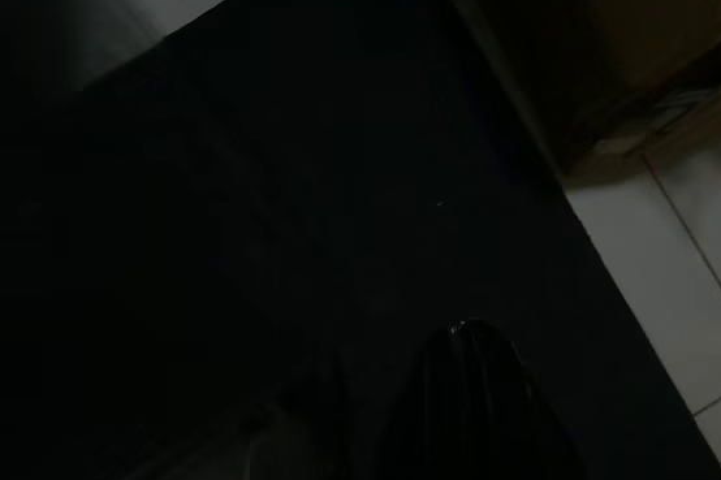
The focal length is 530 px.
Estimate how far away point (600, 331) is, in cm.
60.7
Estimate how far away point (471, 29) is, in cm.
61.7
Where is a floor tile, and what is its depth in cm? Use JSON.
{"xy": [693, 327], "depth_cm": 61.5}
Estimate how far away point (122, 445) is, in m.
0.57
